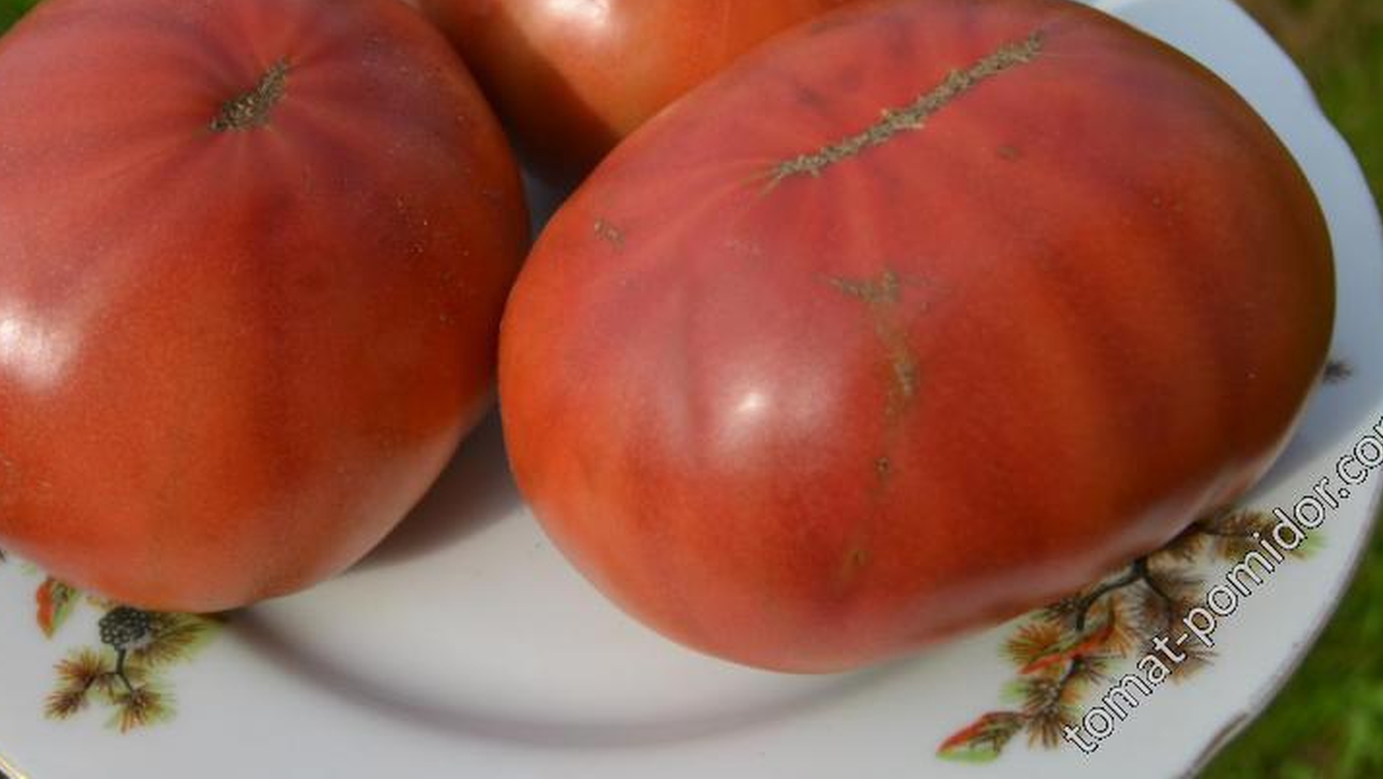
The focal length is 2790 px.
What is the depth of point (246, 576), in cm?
42.1
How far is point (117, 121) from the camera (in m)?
0.420
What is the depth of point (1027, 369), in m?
0.387
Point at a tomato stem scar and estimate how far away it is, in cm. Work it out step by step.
Position in the image: (913, 109)
Edge pixels: (769, 185), (1043, 39)
Size in pixels = √((1043 − 769)² + (185 − 39)²) = 310 px
True size ≈ 4.5 cm
Distance = focal length × true size ÷ size in pixels = 2790 × 4.5 ÷ 310 = 40.5 cm
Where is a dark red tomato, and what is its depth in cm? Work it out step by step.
Position in the image: (913, 328)
Edge pixels: (518, 467), (1308, 188)
Size in pixels = √((1308 − 518)² + (467 − 188)²) = 838 px
True size ≈ 12.0 cm
Distance = focal length × true size ÷ size in pixels = 2790 × 12.0 ÷ 838 = 40.0 cm
